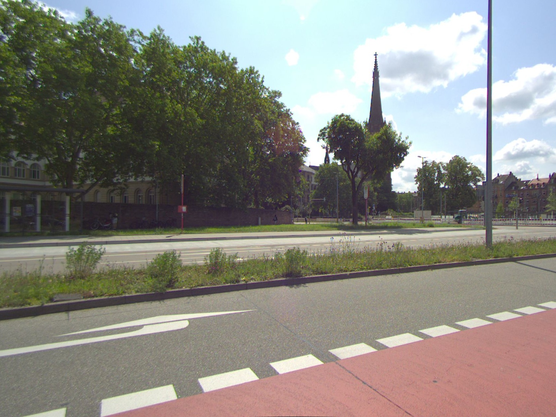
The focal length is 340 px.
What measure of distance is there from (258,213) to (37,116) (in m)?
31.1

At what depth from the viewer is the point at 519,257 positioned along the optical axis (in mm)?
10270

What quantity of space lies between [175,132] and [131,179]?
26336mm

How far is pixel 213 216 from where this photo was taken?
4098 centimetres

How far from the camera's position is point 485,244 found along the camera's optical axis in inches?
452

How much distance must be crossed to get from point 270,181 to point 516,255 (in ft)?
114

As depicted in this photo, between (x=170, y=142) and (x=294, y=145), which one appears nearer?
(x=170, y=142)

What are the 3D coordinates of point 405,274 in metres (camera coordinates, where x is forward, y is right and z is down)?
(7.63, 2.91, 1.43)

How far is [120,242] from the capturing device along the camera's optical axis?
56.1ft

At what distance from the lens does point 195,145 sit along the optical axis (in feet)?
104

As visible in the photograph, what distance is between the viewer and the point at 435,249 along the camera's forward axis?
34.6 feet

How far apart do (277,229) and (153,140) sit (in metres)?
11.5

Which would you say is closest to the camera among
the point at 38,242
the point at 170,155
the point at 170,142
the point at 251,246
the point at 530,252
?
the point at 530,252

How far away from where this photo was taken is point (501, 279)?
7158mm

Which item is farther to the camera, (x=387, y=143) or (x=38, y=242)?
(x=387, y=143)

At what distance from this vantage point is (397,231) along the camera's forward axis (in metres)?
25.4

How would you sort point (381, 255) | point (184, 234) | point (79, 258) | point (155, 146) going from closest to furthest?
point (79, 258), point (381, 255), point (184, 234), point (155, 146)

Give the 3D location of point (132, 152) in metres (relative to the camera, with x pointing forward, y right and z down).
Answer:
(29.65, -12.20, -4.52)

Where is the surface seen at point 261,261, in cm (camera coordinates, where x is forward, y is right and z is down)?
(763, -37, 113)

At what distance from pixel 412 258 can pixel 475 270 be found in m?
1.52

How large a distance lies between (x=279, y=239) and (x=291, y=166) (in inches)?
1139

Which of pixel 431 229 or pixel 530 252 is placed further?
pixel 431 229

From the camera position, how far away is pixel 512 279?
23.4 feet
